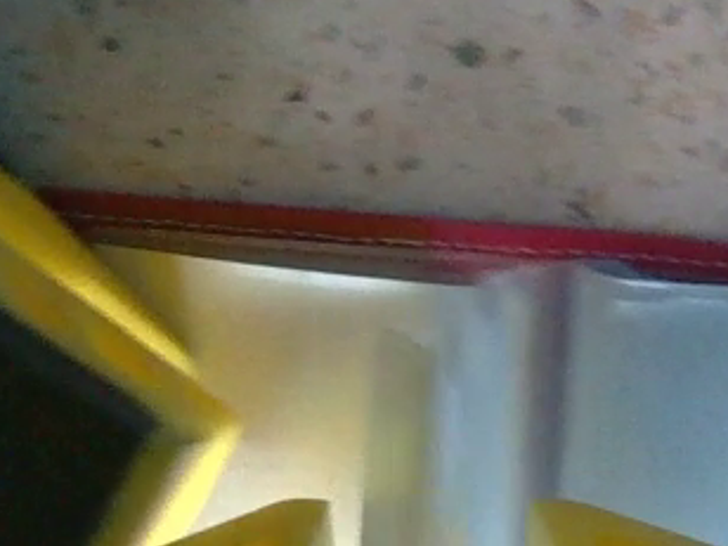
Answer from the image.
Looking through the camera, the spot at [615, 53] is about 11.3 centimetres away.
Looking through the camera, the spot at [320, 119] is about 12.1 centimetres away.
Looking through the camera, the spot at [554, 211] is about 11.8 centimetres away.
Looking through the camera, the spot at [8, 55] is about 12.5 centimetres away.
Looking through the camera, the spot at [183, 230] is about 12.6 centimetres away.
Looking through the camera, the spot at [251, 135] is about 12.2 centimetres away.
